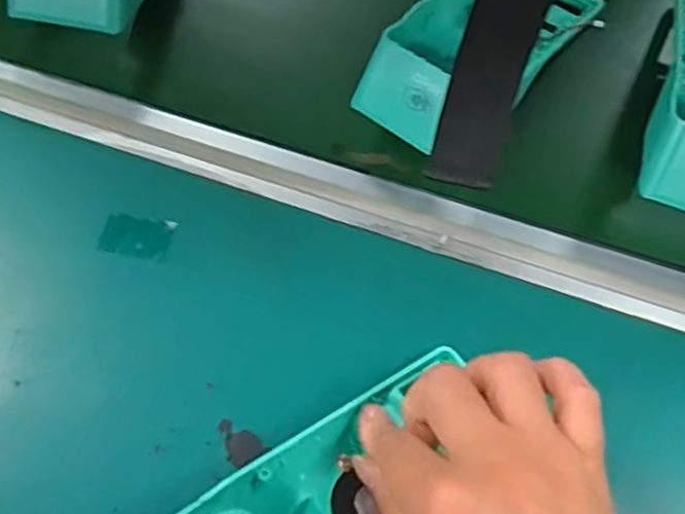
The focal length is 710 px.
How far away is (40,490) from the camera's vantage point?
2.291ft

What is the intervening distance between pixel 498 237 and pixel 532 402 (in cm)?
14.4

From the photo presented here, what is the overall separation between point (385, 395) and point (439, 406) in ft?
0.188

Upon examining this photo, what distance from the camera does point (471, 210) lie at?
0.409 metres

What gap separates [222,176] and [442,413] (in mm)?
208

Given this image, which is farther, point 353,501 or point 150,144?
point 150,144

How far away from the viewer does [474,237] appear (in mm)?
401

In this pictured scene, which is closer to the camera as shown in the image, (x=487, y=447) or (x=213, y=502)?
(x=487, y=447)

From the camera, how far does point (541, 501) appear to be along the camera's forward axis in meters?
0.254

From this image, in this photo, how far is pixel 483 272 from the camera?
15.59 inches

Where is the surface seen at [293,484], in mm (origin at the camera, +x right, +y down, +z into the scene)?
(-22, 99, 318)

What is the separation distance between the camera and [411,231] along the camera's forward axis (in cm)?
40.2

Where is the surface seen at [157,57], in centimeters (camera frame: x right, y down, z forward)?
(-13.0, -14.0, 48.5)

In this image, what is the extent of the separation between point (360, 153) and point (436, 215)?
0.060 metres

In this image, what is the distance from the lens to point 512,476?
0.838 feet

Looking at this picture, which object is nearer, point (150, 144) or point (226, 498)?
point (226, 498)

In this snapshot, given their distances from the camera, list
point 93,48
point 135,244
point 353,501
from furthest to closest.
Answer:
point 93,48
point 135,244
point 353,501

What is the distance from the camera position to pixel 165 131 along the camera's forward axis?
432 millimetres

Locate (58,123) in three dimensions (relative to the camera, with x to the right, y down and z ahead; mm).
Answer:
(-176, -82, 429)

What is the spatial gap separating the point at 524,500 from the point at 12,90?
0.385 metres

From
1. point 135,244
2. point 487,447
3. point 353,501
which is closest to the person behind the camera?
point 487,447

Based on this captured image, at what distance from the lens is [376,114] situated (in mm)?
415

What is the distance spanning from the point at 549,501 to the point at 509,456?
0.019 m
